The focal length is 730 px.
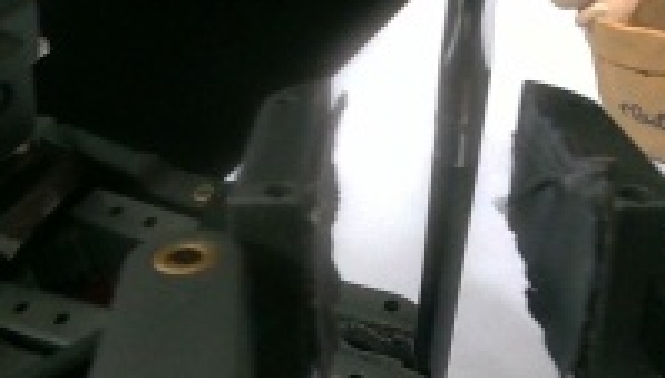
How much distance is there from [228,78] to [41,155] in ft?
2.899

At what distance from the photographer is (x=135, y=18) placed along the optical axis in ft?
3.120

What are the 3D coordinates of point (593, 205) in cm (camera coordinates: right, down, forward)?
(2.8, 0.2, 7.6)

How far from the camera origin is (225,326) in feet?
0.211

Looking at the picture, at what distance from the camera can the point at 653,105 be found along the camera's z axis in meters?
0.271

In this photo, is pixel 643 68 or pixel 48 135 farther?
pixel 643 68

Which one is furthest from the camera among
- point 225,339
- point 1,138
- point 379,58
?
point 379,58

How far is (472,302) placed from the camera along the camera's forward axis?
31.3 centimetres

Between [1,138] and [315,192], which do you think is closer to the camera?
[315,192]

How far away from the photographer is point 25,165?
173mm

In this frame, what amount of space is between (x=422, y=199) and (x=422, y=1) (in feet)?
0.712

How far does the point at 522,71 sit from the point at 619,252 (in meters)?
0.346

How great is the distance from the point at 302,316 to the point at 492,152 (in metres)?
0.305

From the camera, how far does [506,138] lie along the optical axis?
0.373 m

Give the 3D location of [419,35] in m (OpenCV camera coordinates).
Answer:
(0.061, -0.109, 0.502)

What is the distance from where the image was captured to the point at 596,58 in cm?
28.4

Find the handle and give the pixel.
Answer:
[459, 95]

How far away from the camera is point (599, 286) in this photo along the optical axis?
78 millimetres
